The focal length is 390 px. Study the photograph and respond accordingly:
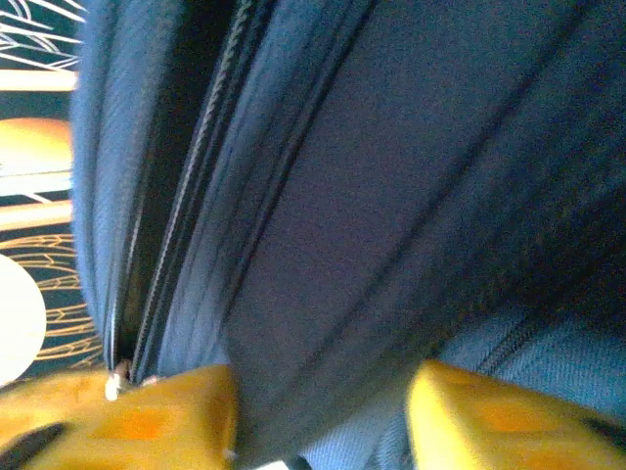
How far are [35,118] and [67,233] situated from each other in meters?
0.228

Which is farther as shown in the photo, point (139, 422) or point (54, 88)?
point (54, 88)

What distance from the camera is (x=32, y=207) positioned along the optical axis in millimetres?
725

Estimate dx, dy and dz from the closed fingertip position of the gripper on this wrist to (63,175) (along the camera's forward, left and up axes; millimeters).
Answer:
(652, 488, 158)

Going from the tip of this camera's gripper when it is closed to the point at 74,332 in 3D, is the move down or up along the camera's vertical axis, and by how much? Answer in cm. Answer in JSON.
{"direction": "down", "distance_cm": 13.4}

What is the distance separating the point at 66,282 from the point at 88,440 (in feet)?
2.555

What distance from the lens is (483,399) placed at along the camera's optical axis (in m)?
0.070

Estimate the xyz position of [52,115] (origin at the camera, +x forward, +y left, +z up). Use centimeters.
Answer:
(60.1, 40.9, 19.5)

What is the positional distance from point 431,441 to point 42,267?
81.6cm

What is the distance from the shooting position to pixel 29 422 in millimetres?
106

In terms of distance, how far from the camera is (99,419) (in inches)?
2.59

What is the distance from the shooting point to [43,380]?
0.139 meters

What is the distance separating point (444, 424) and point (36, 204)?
0.865 m

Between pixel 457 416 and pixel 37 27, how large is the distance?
592 mm

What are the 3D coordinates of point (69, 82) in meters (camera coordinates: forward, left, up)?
(0.547, 0.347, 0.223)

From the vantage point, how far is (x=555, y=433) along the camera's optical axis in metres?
0.059

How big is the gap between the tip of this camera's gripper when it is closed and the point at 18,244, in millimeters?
814

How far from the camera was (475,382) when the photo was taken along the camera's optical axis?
76 millimetres

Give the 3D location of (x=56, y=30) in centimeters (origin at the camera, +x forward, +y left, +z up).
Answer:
(46.2, 30.9, 25.1)

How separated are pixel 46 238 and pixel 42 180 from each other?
11.2cm

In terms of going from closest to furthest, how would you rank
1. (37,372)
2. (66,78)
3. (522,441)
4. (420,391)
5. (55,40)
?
(522,441) < (420,391) < (55,40) < (66,78) < (37,372)

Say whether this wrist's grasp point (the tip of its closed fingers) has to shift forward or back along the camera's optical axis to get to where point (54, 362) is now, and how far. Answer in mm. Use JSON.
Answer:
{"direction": "forward", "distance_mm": 576}

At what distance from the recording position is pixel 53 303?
695mm

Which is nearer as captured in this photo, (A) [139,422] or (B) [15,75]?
(A) [139,422]

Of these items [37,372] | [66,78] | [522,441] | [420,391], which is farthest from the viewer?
[37,372]

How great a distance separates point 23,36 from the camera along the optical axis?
0.459m

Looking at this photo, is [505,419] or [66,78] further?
[66,78]
